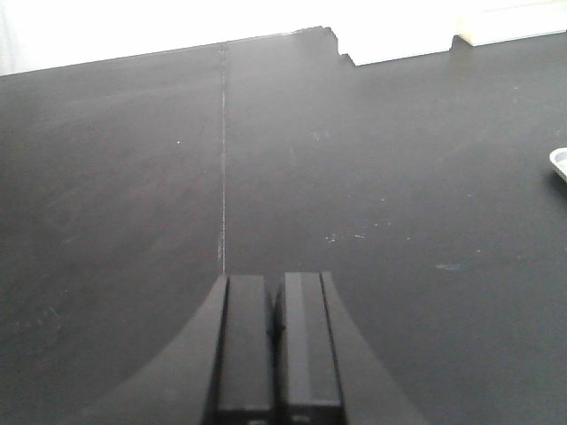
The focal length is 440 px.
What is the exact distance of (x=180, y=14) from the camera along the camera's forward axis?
2.377ft

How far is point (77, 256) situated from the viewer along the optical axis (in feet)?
1.11

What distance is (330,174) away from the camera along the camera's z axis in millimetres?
386

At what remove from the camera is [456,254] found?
0.29 metres

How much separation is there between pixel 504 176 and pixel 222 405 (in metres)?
0.34

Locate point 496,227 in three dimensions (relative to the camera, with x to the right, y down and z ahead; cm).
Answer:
(15.6, 2.4, 30.7)

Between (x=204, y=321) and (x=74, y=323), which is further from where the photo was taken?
(x=74, y=323)

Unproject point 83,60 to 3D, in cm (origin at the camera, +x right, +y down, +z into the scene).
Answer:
(-32.8, -22.9, 75.3)

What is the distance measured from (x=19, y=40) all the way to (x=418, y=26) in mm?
629

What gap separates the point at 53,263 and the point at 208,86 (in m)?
0.34

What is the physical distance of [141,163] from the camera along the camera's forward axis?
445 millimetres

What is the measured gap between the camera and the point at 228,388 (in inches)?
3.06

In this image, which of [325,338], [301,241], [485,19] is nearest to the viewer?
[325,338]

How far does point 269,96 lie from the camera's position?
542mm

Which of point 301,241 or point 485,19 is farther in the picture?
point 485,19

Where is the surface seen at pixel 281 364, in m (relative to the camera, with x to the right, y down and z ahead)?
(0.001, 0.032, 0.083)

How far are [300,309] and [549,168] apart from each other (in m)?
0.34

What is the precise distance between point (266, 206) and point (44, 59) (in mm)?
595

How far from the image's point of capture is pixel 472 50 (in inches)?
22.45

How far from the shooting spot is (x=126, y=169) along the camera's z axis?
17.26 inches

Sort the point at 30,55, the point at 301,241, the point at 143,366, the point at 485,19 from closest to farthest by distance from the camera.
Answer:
the point at 143,366 < the point at 301,241 < the point at 485,19 < the point at 30,55

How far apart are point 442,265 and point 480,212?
6.5cm

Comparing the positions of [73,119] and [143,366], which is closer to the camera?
[143,366]
